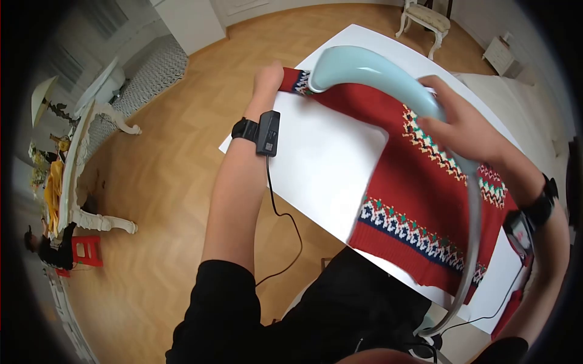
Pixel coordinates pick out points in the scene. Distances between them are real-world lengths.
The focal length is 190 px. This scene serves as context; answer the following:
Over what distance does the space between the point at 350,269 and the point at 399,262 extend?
150mm

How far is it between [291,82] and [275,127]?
16.5 centimetres

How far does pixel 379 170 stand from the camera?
30.7 cm

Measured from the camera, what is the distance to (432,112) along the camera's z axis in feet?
0.55

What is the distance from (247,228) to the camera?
0.902ft

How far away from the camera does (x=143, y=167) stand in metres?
1.46

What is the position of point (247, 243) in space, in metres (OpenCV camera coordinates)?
(-0.076, 0.091, 0.270)

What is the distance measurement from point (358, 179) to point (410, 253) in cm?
16.6

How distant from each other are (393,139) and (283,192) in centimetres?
22.9

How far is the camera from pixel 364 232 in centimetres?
27.7

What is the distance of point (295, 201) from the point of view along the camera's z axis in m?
0.32

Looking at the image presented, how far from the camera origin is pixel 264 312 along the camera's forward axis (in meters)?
0.92

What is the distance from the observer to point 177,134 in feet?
4.52

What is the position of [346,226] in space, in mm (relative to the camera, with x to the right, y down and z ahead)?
(82, 71, 296)

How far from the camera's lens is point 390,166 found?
1.007 feet

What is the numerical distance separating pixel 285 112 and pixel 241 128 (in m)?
0.11

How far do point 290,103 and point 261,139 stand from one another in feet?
0.47

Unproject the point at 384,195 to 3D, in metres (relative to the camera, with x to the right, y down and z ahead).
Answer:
(0.151, 0.020, 0.294)
